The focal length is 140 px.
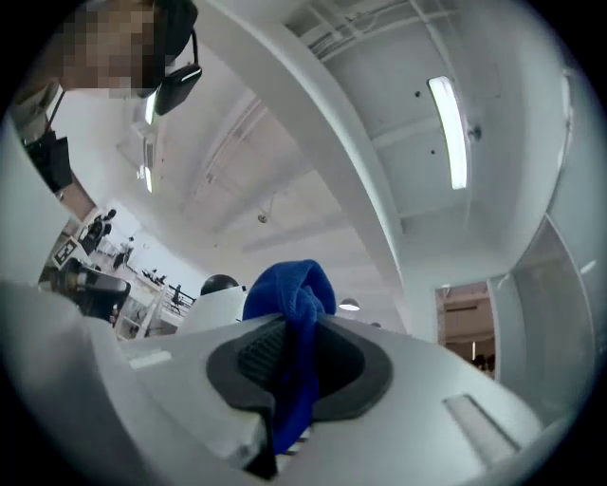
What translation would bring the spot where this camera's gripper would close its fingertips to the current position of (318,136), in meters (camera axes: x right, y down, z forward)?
(0.080, -0.583, 0.518)

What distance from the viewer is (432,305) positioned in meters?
1.752

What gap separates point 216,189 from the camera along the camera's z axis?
329.4 centimetres

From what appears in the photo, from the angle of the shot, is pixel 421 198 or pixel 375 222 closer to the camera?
pixel 375 222

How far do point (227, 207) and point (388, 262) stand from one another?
13.401 feet

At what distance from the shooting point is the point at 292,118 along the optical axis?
58.0 cm

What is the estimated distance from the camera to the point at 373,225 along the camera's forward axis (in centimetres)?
97.8

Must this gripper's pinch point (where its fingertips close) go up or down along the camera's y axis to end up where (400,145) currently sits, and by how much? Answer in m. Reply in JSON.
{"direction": "up", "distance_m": 1.447}

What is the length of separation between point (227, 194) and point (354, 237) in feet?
11.167

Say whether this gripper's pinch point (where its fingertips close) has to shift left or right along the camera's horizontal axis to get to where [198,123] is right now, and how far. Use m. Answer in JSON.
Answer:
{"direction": "left", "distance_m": 2.033}

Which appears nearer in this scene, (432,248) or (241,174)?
(432,248)

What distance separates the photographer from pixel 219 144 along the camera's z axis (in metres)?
2.254

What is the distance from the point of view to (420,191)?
79.95 inches

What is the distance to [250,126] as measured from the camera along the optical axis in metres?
1.847

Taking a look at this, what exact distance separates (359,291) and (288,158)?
461.0 centimetres

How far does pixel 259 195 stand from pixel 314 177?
1384mm

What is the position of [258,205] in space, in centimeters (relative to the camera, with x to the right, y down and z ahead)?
(-109.2, -87.0, 331.4)

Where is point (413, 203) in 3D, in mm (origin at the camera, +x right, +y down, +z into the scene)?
(2072, -714, 2259)

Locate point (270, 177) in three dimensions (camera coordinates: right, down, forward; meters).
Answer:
(-0.661, -1.277, 2.699)

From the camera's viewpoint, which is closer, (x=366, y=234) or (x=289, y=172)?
(x=366, y=234)

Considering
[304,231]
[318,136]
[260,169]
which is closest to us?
[318,136]

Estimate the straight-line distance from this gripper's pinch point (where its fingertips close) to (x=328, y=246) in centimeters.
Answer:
388.6

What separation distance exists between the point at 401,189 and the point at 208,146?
151.49 inches

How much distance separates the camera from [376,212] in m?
0.881

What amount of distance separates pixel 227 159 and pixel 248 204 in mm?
1214

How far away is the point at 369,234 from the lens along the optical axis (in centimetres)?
106.6

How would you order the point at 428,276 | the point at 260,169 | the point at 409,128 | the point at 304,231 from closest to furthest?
1. the point at 409,128
2. the point at 428,276
3. the point at 260,169
4. the point at 304,231
